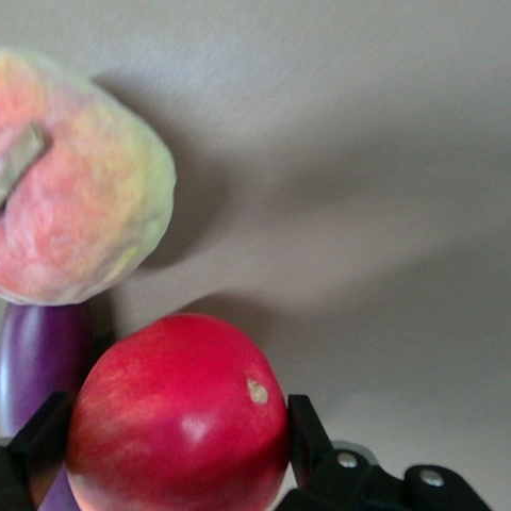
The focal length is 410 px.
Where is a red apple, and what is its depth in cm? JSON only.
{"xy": [180, 423], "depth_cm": 11.8}
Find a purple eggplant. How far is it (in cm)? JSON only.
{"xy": [48, 356], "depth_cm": 16.0}
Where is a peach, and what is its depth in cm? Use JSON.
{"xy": [87, 212], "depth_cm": 11.0}
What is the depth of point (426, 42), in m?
0.139
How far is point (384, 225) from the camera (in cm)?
15.9
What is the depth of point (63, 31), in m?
0.156
